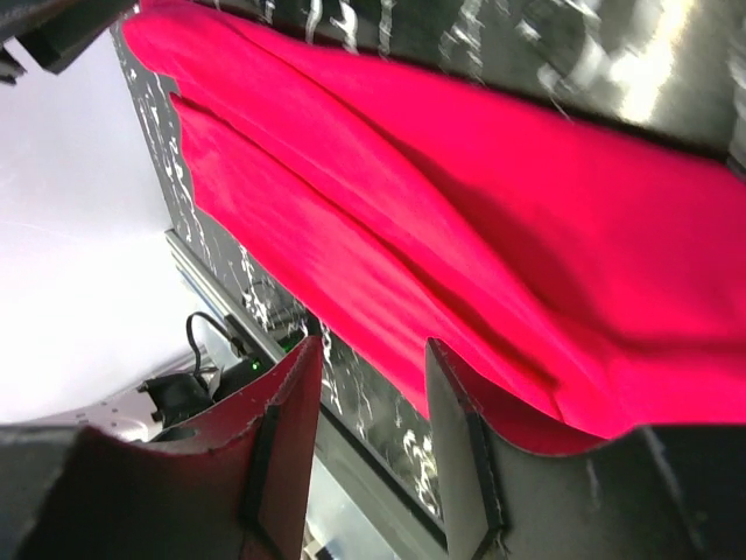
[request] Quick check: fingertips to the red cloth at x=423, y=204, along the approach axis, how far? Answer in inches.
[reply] 2.8 inches
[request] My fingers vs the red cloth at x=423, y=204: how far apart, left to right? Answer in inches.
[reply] right 0.9 inches
